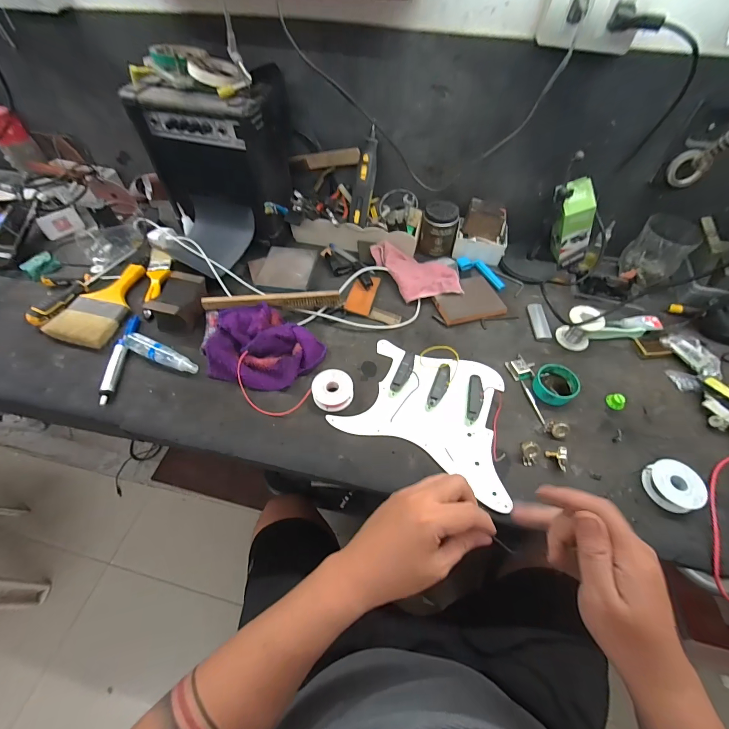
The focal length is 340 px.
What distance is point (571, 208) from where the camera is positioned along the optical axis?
1.972ft

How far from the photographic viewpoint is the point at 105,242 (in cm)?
72.2

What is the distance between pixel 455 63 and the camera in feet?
1.773

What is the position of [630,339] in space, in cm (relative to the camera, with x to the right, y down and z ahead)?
(47.3, -4.5, 60.3)

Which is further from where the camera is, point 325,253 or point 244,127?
point 325,253

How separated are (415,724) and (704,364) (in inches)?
25.31

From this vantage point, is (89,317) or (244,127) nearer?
(244,127)

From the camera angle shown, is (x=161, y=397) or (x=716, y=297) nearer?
(x=161, y=397)

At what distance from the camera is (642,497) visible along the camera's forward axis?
1.484 feet

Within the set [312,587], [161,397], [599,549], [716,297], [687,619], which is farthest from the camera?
[687,619]

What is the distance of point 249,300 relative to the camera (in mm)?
594

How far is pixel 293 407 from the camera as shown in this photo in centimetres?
52.0

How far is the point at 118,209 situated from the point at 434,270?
0.746 meters

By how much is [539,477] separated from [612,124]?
0.571 metres

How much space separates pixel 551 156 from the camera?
0.608m

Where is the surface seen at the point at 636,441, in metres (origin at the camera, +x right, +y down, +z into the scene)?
(0.400, 0.113, 0.498)

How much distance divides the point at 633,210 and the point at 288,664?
2.855 ft

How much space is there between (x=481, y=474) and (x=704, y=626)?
0.692 meters

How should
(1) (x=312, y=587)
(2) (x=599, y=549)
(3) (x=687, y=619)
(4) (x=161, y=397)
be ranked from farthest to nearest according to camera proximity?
(3) (x=687, y=619) → (4) (x=161, y=397) → (1) (x=312, y=587) → (2) (x=599, y=549)

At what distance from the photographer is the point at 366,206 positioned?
685mm

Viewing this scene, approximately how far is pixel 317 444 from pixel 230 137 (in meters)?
0.537

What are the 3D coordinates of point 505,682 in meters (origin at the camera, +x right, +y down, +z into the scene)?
(0.189, 0.428, 0.456)

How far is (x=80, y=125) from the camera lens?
0.788m
